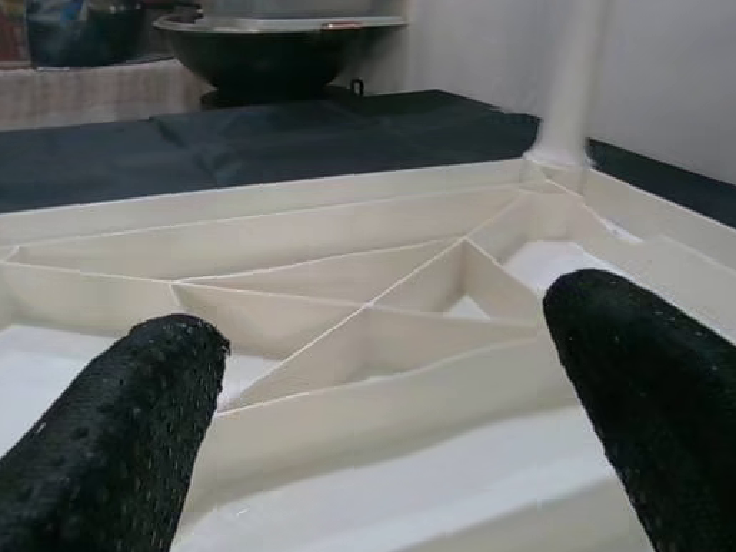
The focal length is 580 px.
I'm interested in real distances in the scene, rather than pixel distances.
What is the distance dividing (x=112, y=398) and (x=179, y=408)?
0.042 ft

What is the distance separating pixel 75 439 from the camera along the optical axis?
0.06 m

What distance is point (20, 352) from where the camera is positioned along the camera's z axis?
0.26m

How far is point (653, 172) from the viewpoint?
0.60 metres

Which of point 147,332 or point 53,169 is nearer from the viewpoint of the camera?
point 147,332

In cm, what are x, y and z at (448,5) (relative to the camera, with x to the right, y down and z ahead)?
(11.9, -40.3, 86.7)

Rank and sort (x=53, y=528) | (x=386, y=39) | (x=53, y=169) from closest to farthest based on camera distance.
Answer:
(x=53, y=528)
(x=53, y=169)
(x=386, y=39)

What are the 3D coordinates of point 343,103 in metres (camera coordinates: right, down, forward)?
(-0.034, -0.241, 0.812)

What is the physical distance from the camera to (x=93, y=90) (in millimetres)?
1053

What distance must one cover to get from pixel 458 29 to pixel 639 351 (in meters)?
0.87

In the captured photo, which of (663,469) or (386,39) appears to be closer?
(663,469)

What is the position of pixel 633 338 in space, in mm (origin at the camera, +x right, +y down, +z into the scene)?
(37, 9, 82)

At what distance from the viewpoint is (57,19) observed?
1.01 m

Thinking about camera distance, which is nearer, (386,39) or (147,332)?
(147,332)

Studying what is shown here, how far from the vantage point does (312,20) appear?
875 millimetres

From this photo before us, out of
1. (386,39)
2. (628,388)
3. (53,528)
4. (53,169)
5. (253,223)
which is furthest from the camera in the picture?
(386,39)

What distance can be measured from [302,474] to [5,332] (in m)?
0.17

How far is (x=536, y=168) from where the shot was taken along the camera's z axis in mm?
430

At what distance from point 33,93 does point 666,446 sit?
118.0cm

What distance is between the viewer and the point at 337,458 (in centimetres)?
20.3

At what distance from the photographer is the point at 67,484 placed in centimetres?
5.8

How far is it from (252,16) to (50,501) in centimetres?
91.9

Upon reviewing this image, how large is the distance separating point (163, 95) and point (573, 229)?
94.4 cm
